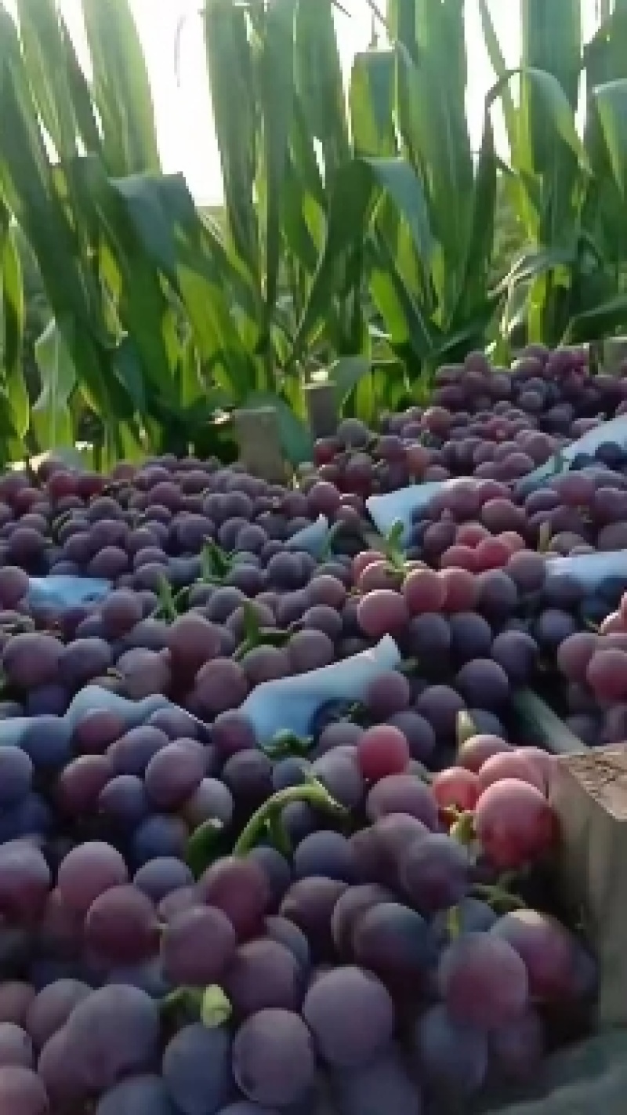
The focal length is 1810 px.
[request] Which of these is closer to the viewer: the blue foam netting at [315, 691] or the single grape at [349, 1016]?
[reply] single grape
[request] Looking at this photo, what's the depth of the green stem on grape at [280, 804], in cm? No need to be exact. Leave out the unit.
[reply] 56
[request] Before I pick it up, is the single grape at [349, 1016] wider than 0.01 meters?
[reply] yes
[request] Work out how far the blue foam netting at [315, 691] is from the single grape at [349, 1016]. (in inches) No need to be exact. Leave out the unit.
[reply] 7
